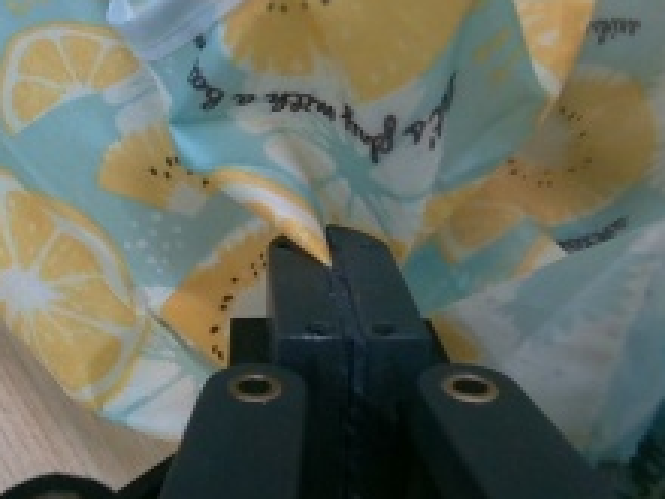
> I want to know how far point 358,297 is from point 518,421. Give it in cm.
They're about 2.8 cm apart.
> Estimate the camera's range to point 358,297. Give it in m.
Roughly 0.089 m.
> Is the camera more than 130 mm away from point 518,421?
no
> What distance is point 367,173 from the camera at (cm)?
Close to 12.2 cm.
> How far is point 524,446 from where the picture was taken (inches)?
2.5 in, roughly.
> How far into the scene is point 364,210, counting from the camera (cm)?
Around 12.8 cm.
